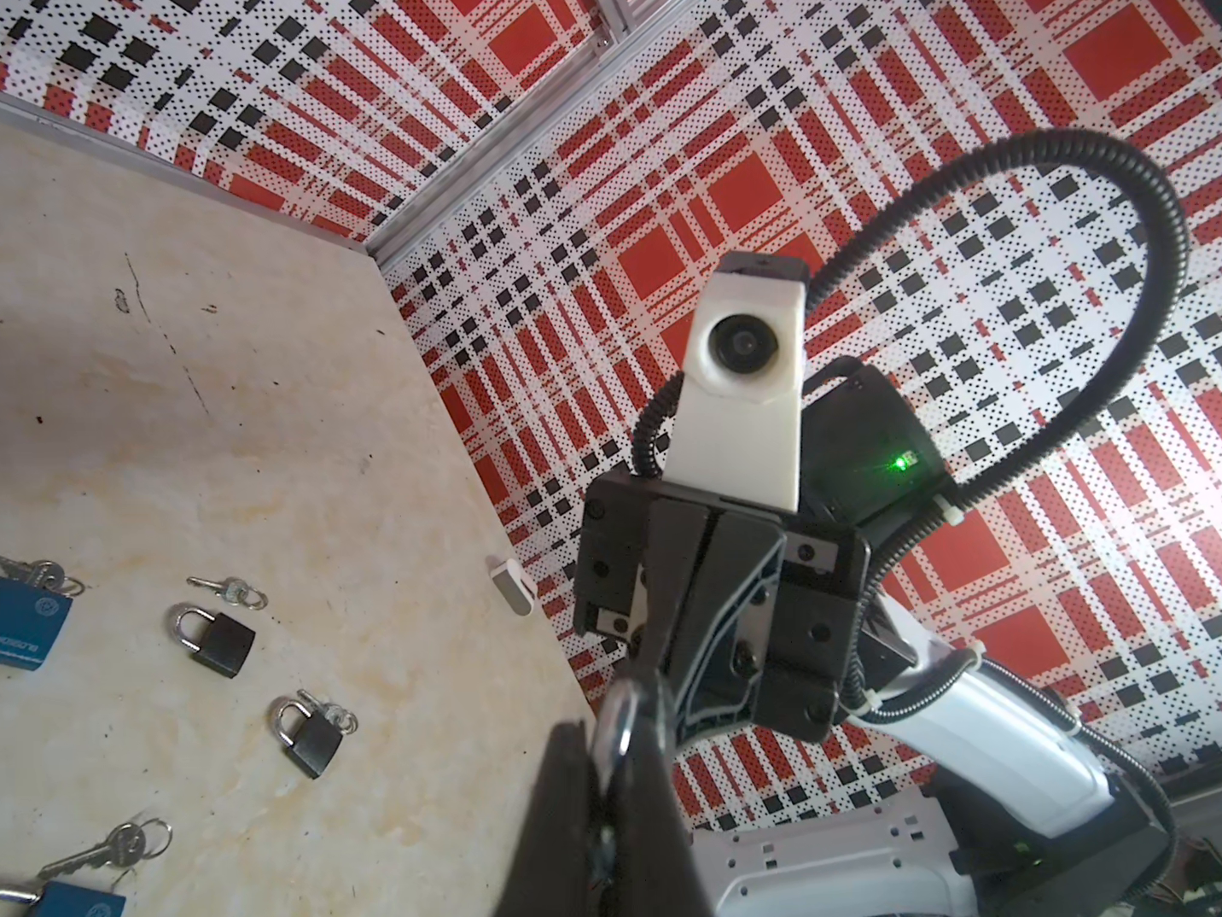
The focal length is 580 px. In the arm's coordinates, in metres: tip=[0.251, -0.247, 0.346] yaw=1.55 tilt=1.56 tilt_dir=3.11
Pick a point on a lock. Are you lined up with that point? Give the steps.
Lock: pixel (311, 744)
Spot straight below the gripper: below the image
Offset right in the image: about 0.099 m
Offset up in the image: about 0.203 m
Image right, in the arm's axes = (cos(yaw), sin(yaw)) = (cos(1.55), sin(1.55)) = (0.021, 1.000)
Image up, in the arm's axes = (-sin(yaw), cos(yaw)) = (-1.000, 0.021)
Move = offset right * image right + offset up * image up = 0.099 * (0.021, 1.000) + 0.203 * (-1.000, 0.021) = (-0.201, 0.103) m
Goal = tip + move = (0.251, -0.247) + (-0.201, 0.103) = (0.050, -0.144) m
Length of the move = sqrt((-0.201)^2 + 0.103^2) = 0.226 m
Lined up (within 0.02 m)? 0.226 >= 0.02, so no
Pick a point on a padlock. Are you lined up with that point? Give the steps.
Padlock: pixel (221, 649)
Spot straight below the gripper: below the image
Offset right in the image: about 0.012 m
Offset up in the image: about 0.217 m
Image right, in the arm's axes = (cos(yaw), sin(yaw)) = (cos(1.55), sin(1.55)) = (0.021, 1.000)
Image up, in the arm's axes = (-sin(yaw), cos(yaw)) = (-1.000, 0.021)
Move = offset right * image right + offset up * image up = 0.012 * (0.021, 1.000) + 0.217 * (-1.000, 0.021) = (-0.217, 0.017) m
Goal = tip + move = (0.251, -0.247) + (-0.217, 0.017) = (0.034, -0.230) m
Length of the move = sqrt((-0.217)^2 + 0.017^2) = 0.218 m
Lined up (within 0.02 m)? 0.218 >= 0.02, so no
